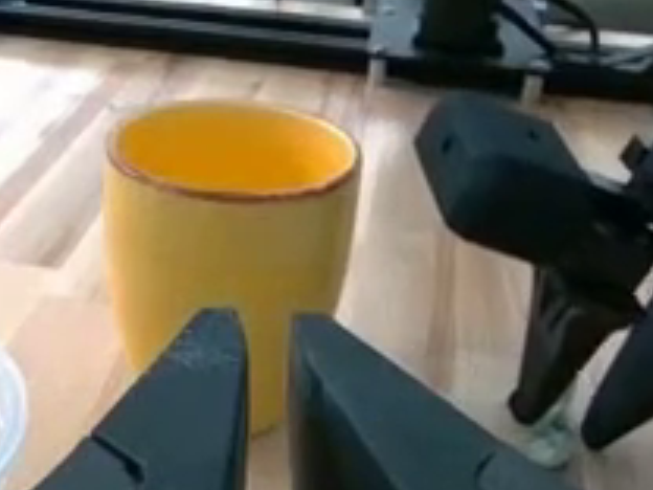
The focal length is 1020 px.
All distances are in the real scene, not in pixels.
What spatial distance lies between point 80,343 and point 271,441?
3.74 inches

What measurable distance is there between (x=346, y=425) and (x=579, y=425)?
330 millimetres

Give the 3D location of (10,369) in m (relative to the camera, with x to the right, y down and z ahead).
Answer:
(-0.096, 0.038, 0.300)

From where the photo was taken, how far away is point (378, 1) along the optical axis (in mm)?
807

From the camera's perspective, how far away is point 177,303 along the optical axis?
330 mm

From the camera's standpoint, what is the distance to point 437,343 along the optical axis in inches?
17.32

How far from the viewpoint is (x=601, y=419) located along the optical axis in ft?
1.24

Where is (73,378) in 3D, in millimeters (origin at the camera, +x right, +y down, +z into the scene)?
(-98, 52, 387)

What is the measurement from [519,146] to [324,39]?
1.526 feet

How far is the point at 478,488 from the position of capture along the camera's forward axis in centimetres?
7.1

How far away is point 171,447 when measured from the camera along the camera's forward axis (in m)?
0.07

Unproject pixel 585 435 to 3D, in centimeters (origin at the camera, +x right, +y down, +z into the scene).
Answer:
(9.1, 6.8, 38.7)

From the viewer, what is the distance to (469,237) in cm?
31.3

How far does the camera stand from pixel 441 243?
0.52 m

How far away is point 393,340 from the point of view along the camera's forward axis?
0.44m

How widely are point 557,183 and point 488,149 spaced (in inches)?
0.92

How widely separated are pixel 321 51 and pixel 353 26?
0.179 feet
